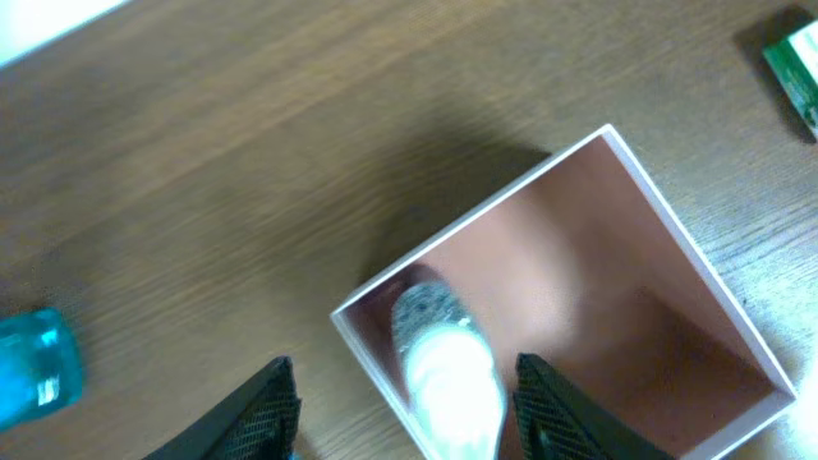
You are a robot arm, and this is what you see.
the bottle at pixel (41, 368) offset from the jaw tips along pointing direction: 14.8 centimeters
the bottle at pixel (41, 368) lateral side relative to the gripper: left
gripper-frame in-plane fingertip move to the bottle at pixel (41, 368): left 26.2 centimeters and down 14.5 centimeters
